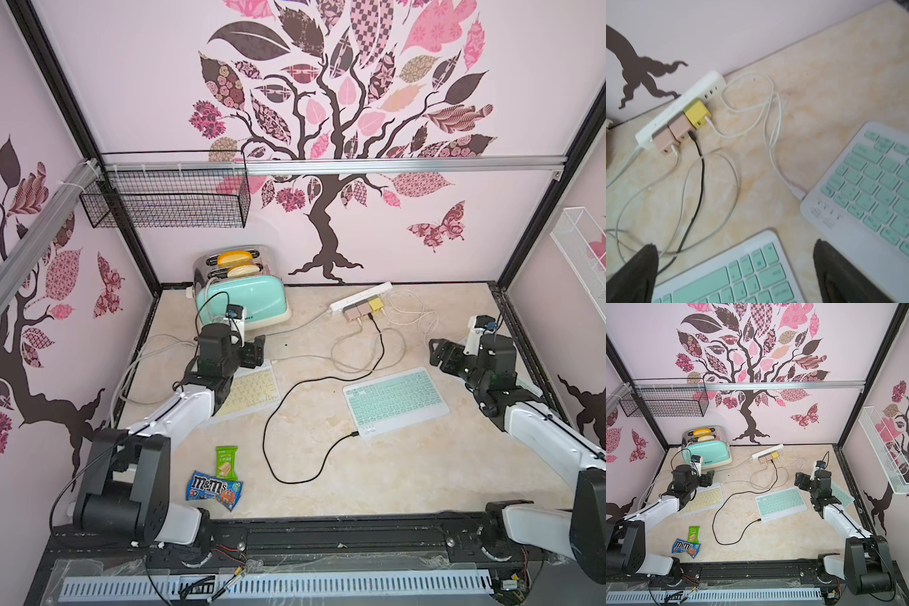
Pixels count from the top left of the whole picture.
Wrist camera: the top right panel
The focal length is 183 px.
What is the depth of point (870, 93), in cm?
27.9
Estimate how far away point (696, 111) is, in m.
0.385
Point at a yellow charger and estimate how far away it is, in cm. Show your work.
Location: (696, 114)
Edges: (689, 120), (706, 107)
Apparent size = sqrt((706 - 689)^2 + (120 - 107)^2) = 21 px
Physical size ≈ 4.4 cm
Distance from the camera = focal length * physical size / apparent size = 183 * 4.4 / 21 = 38.3 cm
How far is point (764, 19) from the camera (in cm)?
39.9
